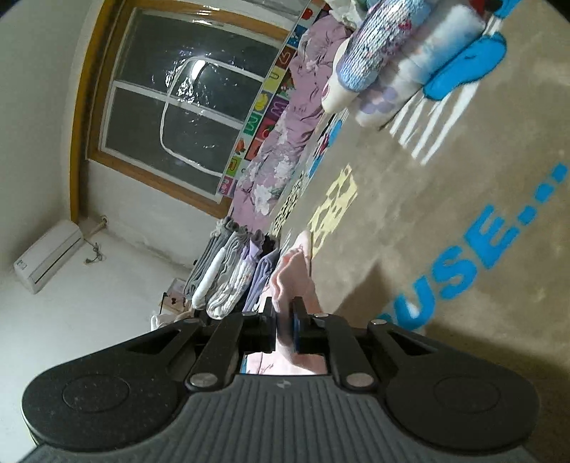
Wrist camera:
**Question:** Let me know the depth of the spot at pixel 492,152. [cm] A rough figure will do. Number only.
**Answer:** 10

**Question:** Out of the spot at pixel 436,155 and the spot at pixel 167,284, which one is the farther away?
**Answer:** spot at pixel 167,284

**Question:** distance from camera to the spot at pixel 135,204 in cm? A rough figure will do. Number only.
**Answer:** 220

